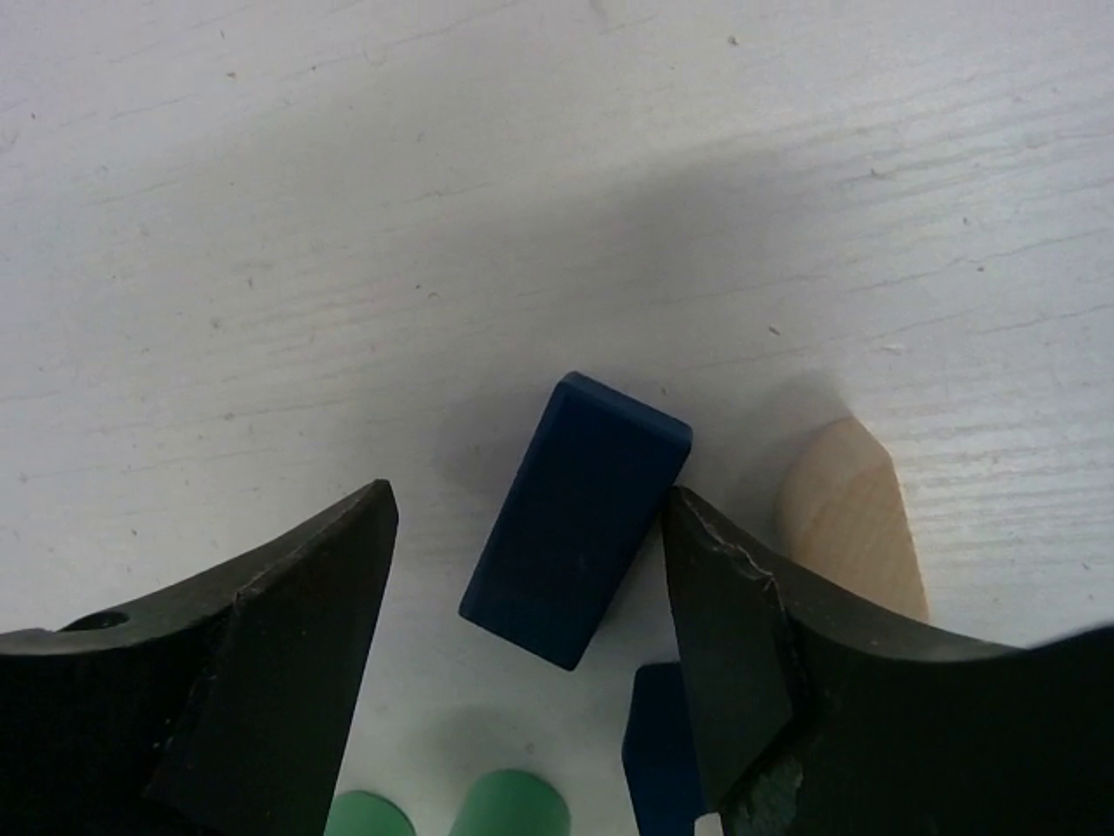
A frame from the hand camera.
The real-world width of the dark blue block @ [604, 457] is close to 1.1 in.
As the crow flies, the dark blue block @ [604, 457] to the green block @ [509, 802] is 3.8 in.
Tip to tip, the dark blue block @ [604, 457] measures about 2.4 in.
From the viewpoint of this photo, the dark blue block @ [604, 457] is 5.4 in away.
